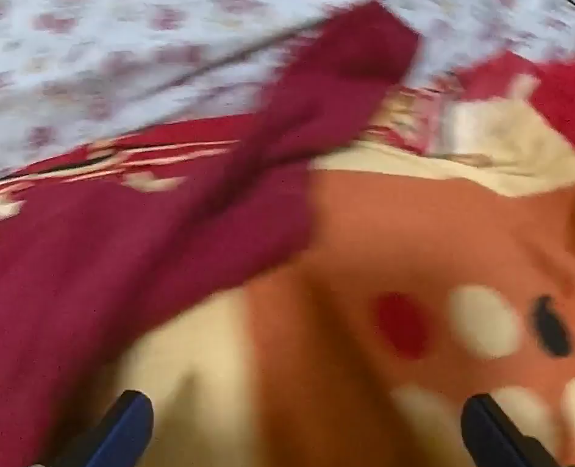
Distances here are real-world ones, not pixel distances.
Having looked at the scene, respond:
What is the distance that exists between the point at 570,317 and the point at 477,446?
107 millimetres

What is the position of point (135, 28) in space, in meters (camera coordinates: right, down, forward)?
(-0.142, -0.197, 0.294)

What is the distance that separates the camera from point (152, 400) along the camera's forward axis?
0.141 m

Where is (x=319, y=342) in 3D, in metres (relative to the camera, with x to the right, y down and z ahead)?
(0.013, 0.045, 0.151)

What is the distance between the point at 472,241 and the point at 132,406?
19.1 cm

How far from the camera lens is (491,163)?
0.751 feet

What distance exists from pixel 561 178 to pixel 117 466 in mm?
263

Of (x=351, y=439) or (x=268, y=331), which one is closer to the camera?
(x=351, y=439)

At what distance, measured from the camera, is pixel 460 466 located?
10.3 cm

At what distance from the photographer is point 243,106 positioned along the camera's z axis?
31.2cm

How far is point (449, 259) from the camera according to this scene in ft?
0.622

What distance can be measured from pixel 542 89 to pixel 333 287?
22.6 centimetres

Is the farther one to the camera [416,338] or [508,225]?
[508,225]

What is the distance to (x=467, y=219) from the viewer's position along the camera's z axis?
0.697 ft

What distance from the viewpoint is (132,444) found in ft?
0.288

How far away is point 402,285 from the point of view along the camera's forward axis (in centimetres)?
17.7

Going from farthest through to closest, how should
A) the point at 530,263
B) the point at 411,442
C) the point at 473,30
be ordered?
the point at 473,30
the point at 530,263
the point at 411,442

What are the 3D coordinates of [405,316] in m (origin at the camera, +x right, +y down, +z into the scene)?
(0.054, 0.037, 0.162)

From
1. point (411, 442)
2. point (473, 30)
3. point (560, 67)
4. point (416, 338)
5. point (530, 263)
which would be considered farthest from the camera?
point (473, 30)

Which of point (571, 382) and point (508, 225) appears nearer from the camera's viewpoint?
point (571, 382)

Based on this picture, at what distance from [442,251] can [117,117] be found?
11.21 inches

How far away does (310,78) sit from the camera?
0.960 ft

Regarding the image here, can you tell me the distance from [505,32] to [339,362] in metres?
0.352
